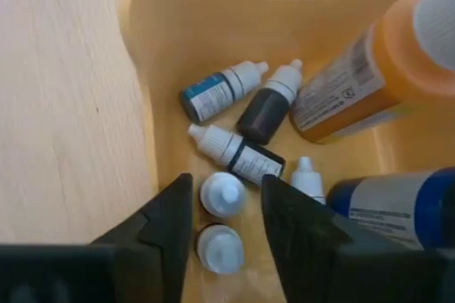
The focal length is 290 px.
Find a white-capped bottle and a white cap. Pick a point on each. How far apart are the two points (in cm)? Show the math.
White-capped bottle: pixel (206, 97), depth ≈ 13.7 cm
White cap: pixel (449, 17), depth ≈ 7.1 cm
Gap across the image ≈ 5.9 cm
Depth gap = 13.7 - 7.1 = 6.6 cm
Straight-line distance = sqrt(gap across the image^2 + depth gap^2) = sqrt(5.9^2 + 6.6^2) = 8.9 cm
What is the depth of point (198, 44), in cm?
12.3
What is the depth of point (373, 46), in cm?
9.2
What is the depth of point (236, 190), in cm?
11.1
